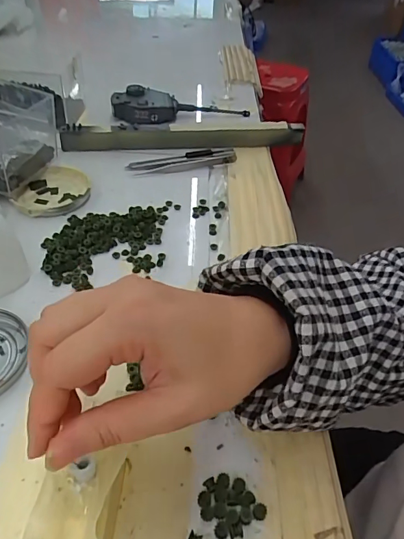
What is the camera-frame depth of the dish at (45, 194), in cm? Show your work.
Edges: (12, 193), (90, 193)
True size parallel to the image plane ≈ 8.1 cm
Apparent size = 90 − 12 = 78 px
Focal length ≈ 430 px
Depth = focal length × true size ÷ apparent size = 430 × 8.1 ÷ 78 = 44.7 cm
